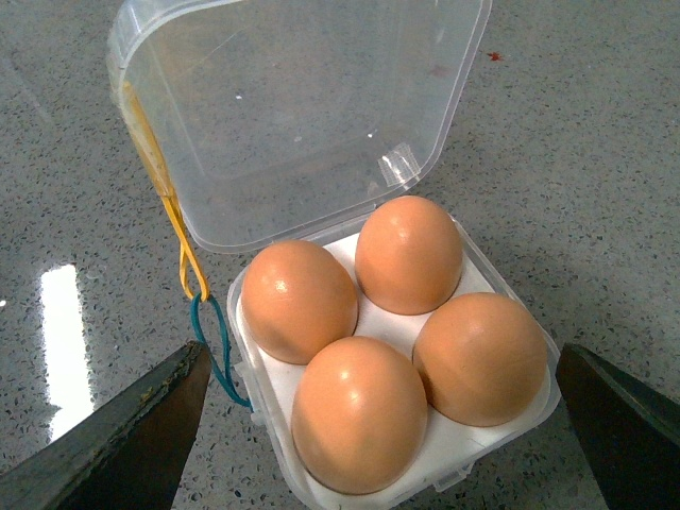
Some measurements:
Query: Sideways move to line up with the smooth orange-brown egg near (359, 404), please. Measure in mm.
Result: left: 3
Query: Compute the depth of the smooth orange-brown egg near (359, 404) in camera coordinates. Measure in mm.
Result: 112
